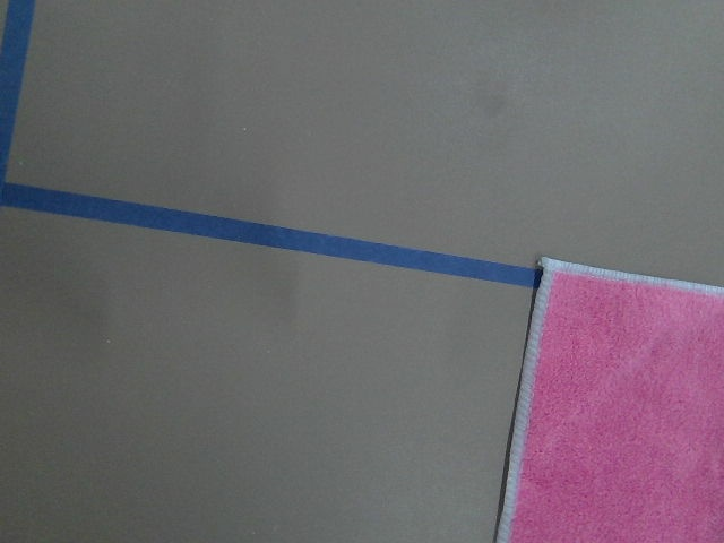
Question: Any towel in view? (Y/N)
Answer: Y

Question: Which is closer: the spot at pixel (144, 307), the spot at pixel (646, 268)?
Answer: the spot at pixel (144, 307)

